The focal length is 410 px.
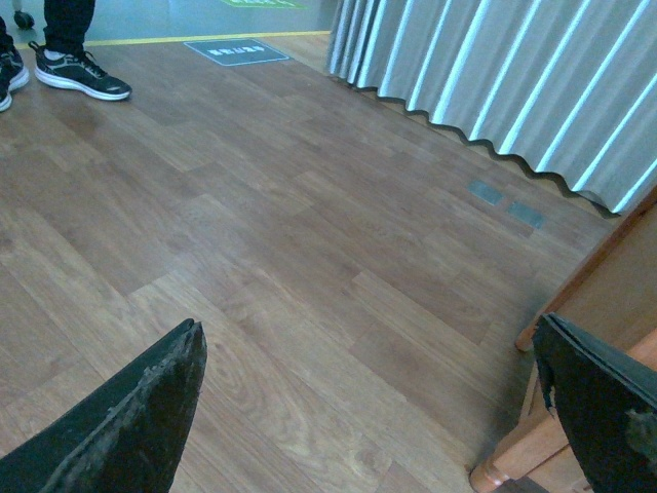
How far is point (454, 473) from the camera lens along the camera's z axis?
0.659 metres

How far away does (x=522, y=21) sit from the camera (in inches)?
60.46

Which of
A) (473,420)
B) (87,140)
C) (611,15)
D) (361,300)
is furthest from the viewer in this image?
(611,15)

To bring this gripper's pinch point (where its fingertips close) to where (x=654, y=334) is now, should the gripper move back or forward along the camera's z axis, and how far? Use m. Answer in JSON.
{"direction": "forward", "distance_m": 0.285}

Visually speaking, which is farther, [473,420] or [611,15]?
[611,15]

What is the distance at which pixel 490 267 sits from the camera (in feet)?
3.809

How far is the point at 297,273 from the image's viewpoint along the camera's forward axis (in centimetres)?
93.5

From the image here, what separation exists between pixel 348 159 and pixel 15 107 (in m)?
1.022

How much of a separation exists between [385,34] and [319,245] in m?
1.308

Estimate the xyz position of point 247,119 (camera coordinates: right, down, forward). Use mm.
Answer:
(-298, -491, 1516)

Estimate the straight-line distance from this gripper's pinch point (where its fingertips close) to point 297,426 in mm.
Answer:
613

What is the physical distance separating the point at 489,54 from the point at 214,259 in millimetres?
1456

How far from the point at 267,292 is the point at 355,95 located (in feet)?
4.946

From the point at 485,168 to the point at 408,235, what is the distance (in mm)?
770

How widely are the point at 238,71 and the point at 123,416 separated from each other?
2066 millimetres

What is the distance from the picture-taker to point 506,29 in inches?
62.96

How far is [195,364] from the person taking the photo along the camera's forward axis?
0.092 metres

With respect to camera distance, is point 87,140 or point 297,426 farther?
point 87,140

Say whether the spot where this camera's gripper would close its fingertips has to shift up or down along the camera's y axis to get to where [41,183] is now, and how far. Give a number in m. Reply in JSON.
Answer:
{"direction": "up", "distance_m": 0.180}

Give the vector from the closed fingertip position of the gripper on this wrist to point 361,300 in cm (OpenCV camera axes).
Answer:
(6.5, 9.0, 82.1)

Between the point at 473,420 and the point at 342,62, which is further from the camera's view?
the point at 342,62

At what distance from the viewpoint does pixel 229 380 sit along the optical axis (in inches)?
27.03

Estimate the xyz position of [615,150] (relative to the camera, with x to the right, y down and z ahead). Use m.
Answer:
(1.146, -0.406, 1.619)

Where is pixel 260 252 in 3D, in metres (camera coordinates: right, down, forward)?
(-0.159, 0.000, 0.959)

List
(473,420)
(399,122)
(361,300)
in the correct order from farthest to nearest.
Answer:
1. (399,122)
2. (361,300)
3. (473,420)

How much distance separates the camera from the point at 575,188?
1.729 meters

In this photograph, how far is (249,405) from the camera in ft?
2.168
